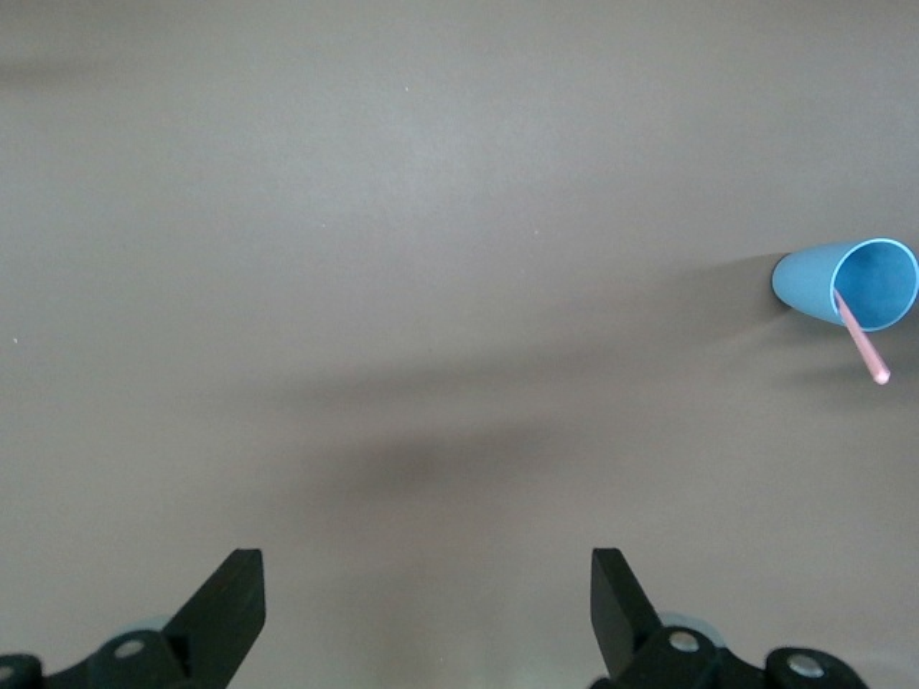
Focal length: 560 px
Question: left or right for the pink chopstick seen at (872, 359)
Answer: Relative to the end effector, the pink chopstick seen at (872, 359) falls on the right.

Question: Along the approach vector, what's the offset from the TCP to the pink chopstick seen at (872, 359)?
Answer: In the gripper's forward direction, the gap from the tips to the pink chopstick seen at (872, 359) measures 22.6 centimeters.

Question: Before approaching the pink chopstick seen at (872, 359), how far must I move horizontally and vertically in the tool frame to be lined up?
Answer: To center the pink chopstick seen at (872, 359) on the tool axis, the gripper moves 29.6 centimeters to the right and 3.6 centimeters up.

